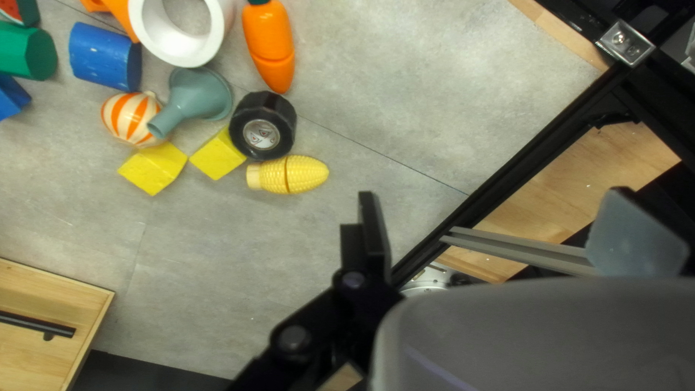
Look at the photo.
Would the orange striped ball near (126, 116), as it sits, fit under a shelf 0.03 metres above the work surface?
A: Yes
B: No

B

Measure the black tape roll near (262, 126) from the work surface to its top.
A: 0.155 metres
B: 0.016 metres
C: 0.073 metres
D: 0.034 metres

D

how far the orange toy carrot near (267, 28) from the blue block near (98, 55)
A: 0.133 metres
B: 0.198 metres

A

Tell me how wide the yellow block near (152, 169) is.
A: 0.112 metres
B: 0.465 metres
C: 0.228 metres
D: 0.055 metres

D

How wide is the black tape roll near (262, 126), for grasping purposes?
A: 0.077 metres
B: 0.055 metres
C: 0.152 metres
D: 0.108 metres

B

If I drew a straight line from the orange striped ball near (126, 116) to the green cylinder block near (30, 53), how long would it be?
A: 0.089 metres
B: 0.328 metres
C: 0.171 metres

A

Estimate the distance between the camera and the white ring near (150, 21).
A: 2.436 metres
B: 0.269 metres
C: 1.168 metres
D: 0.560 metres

B

